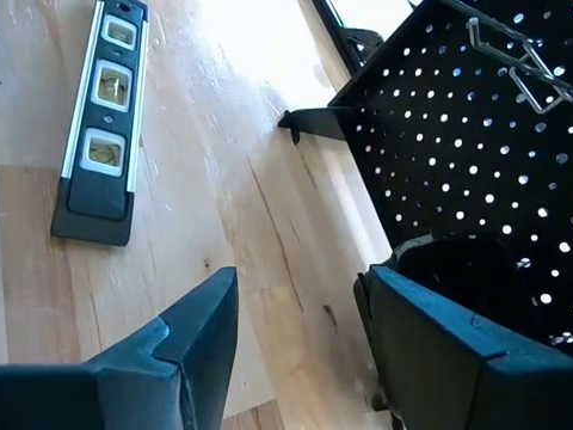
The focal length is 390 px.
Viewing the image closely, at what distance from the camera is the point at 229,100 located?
0.345 m

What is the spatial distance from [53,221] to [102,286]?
0.042 meters

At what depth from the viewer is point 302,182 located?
0.351 meters

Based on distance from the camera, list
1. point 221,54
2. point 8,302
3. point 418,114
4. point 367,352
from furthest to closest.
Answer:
point 221,54, point 418,114, point 367,352, point 8,302

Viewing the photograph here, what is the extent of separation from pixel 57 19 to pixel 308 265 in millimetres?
261

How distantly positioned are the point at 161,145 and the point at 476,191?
0.237 meters

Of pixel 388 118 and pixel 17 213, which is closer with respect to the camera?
pixel 17 213

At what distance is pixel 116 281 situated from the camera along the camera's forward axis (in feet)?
0.684

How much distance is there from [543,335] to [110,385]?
0.946 ft

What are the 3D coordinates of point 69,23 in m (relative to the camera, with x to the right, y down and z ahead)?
(-0.161, -0.142, 0.277)

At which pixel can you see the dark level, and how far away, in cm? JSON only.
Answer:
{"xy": [103, 126], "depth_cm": 23.4}

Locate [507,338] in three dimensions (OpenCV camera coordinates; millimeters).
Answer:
(37, 21, 65)

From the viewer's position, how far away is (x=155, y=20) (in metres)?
0.339

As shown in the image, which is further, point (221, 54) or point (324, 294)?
point (221, 54)

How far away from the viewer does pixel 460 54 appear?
307mm

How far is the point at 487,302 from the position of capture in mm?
274

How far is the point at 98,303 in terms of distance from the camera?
19.7 centimetres

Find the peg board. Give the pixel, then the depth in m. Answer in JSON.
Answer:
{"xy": [500, 155], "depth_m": 0.284}

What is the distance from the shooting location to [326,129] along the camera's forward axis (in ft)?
1.315
